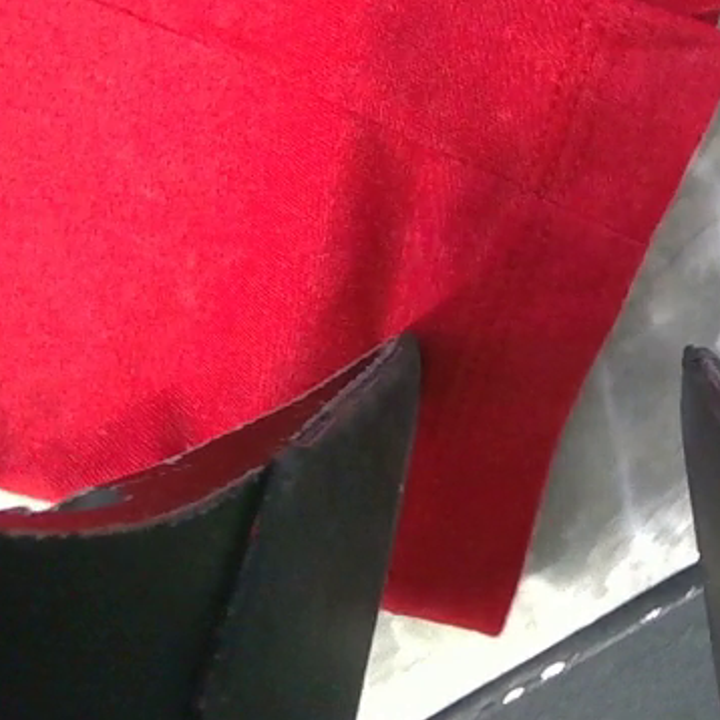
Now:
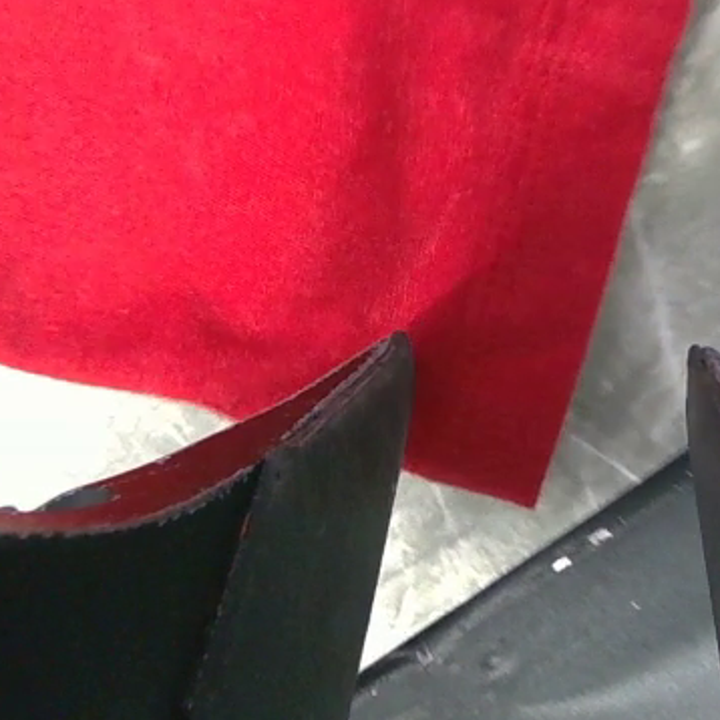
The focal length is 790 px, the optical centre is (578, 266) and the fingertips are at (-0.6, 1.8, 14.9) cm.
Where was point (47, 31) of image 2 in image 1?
[43, 161]
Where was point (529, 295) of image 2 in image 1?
[499, 432]
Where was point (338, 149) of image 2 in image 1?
[322, 287]
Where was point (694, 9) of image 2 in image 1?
[680, 190]
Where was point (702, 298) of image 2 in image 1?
[665, 457]
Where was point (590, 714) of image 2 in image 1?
out of view
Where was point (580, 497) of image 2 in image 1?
[535, 634]
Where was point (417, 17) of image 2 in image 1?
[408, 166]
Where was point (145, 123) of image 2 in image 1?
[137, 251]
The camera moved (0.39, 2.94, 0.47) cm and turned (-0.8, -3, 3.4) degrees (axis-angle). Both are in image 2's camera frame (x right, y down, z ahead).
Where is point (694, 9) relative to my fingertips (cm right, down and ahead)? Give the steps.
Same point in image 1: (680, 190)
Lens distortion: small
Without the rotation = (680, 190) rotated by (0.8, 3, -3.4) degrees = (717, 171)
Shift in y = 171 − 9 = 162 px
Pixels from centre = 171 − 266 = -95 px
Depth = (focal length × move down − pixels from centre × move ahead) ÷ shift = (790 × 2.94 − (-95) × 0.47) ÷ 162 = (2322.6 − (-44.65)) ÷ 162 = 2367.25 ÷ 162 = 14.6 cm
Right of the camera = (x − centre x) × depth ÷ focal length = (694 − 578) × 14.6 ÷ 790 = 2.1 cm
Down from the camera = (y − centre y) × depth ÷ focal length = (9 − 266) × 14.6 ÷ 790 = -4.7 cm
Offset = (right, down, depth) − fingertips = (2.1, -4.7, 14.6) − (-0.6, 1.8, 14.9) = (2.7, -6.5, -0.3) cm
Between the fingers? no
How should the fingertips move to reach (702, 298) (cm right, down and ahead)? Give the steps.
Same point in image 1: (665, 457)
Lens distortion: small
Without the rotation = (665, 457) rotated by (0.8, 3, -3.4) degrees = (718, 440)
Shift in y = 440 − 298 = 142 px
Pixels from centre = 440 − 266 = 174 px
Depth = (focal length × move down − pixels from centre × move ahead) ÷ shift = (790 × 2.94 − 174 × 0.47) ÷ 142 = (2322.6 − 81.78) ÷ 142 = 2240.82 ÷ 142 = 15.8 cm
Right of the camera = (x − centre x) × depth ÷ focal length = (702 − 578) × 15.8 ÷ 790 = 2.5 cm
Down from the camera = (y − centre y) × depth ÷ focal length = (298 − 266) × 15.8 ÷ 790 = 0.6 cm
Offset = (right, down, depth) − fingertips = (2.5, 0.6, 15.8) − (-0.6, 1.8, 14.9) = (3.1, -1.2, 0.9) cm
Between the fingers? maybe
